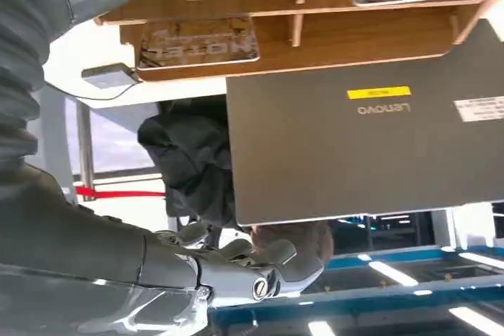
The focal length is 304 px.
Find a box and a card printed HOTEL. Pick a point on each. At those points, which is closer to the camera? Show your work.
Box: at (365, 35), depth ~ 18.5 cm
Card printed HOTEL: at (197, 42), depth ~ 14.3 cm
Compare the depths: 14.3 < 18.5
Closer to the camera: card printed HOTEL
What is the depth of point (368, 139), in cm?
33.2
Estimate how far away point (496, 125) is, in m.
0.336
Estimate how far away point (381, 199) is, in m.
0.302
